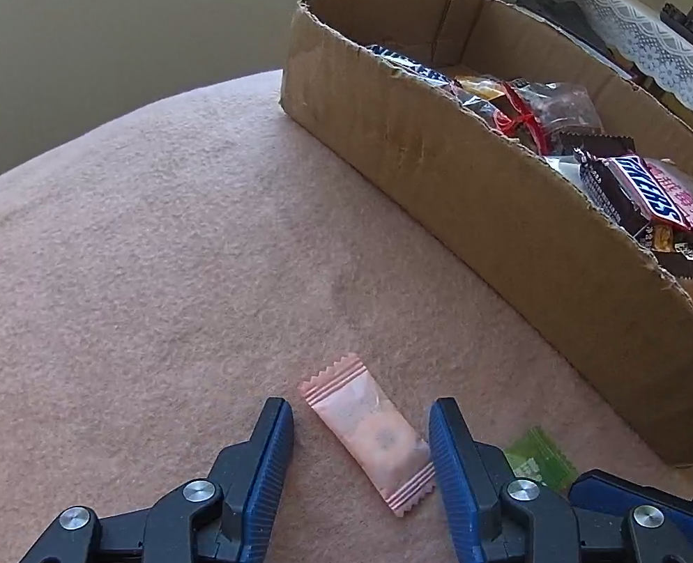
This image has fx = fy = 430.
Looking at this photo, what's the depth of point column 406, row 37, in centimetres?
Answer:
approx. 23.2 cm
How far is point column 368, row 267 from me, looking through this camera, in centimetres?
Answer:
approx. 16.0 cm
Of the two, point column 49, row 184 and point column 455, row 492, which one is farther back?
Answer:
point column 49, row 184
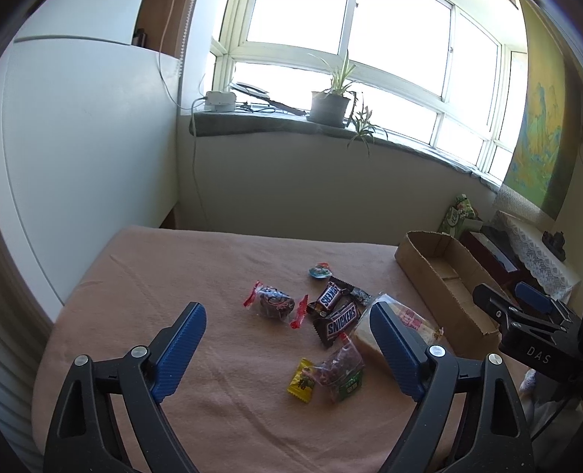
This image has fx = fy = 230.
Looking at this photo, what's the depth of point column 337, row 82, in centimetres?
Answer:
approx. 66.7 cm
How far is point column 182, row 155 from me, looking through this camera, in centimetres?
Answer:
approx. 68.5 cm
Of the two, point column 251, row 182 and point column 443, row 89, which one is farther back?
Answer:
point column 443, row 89
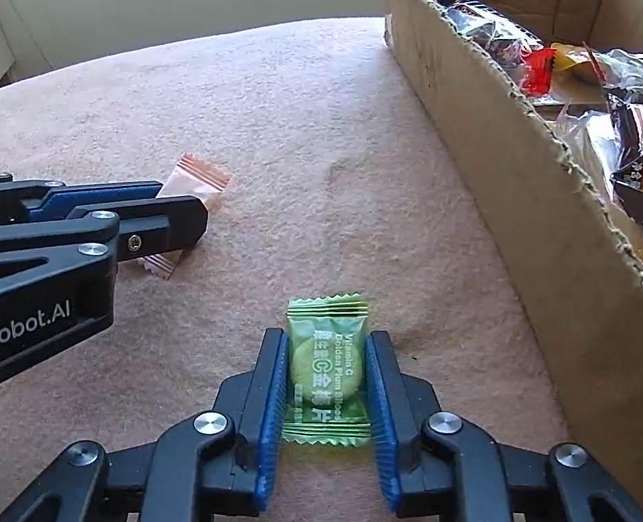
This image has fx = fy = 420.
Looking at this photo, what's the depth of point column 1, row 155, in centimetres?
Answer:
approx. 19.5 cm
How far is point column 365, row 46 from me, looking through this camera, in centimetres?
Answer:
approx. 22.5 cm
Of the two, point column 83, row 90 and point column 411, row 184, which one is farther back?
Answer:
point column 83, row 90
